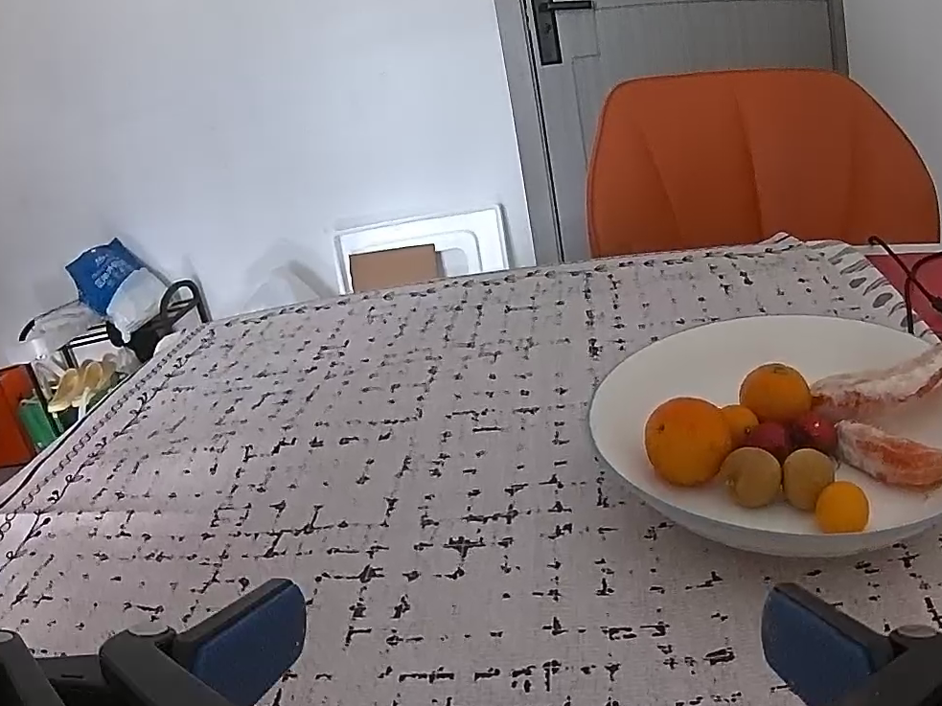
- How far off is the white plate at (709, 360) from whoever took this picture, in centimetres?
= 39.5
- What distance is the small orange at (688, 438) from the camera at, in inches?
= 12.4
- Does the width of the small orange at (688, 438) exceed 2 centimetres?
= Yes
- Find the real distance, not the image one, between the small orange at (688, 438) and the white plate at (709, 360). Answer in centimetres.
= 9.5
